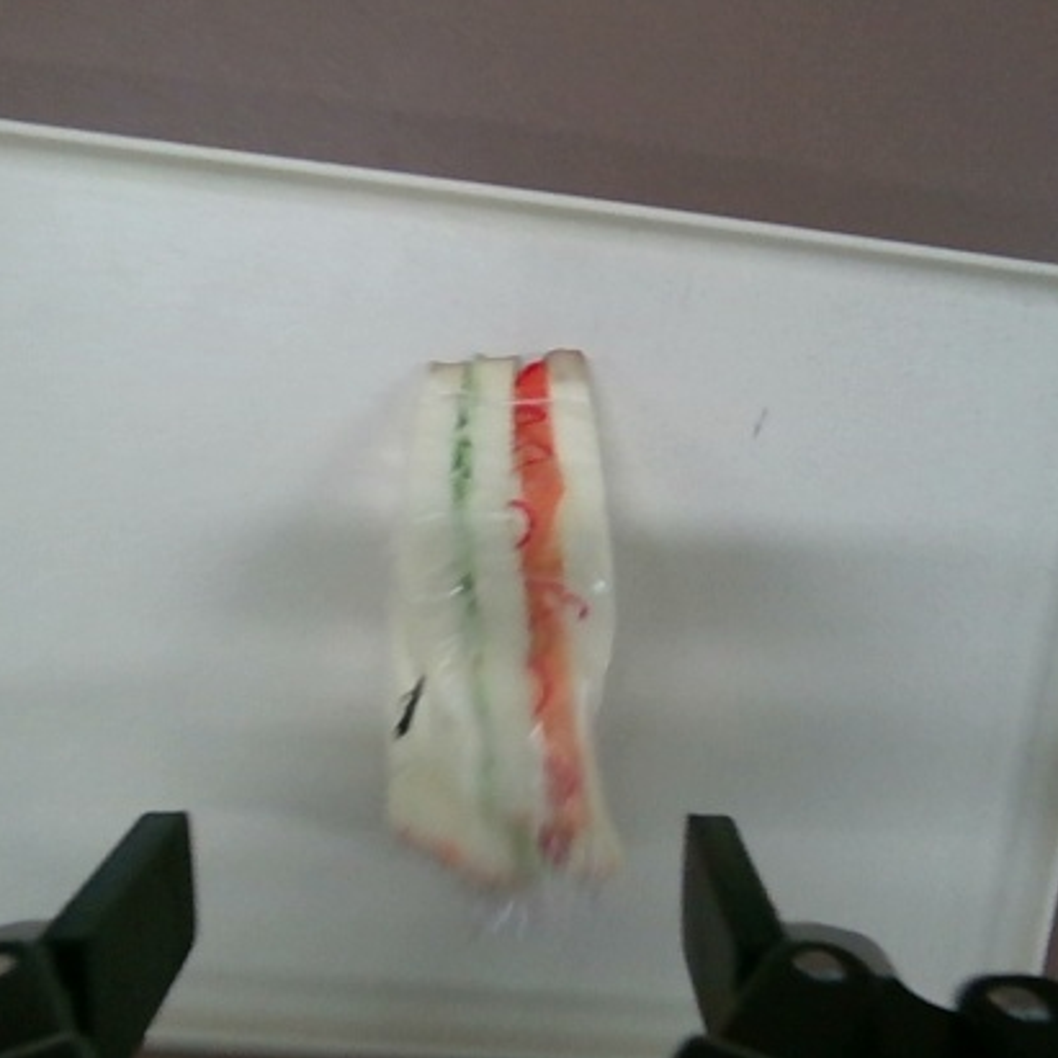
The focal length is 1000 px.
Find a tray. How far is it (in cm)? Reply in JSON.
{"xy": [127, 361], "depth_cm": 28.1}
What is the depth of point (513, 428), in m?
0.279
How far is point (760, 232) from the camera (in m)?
0.290
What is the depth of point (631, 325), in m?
0.292
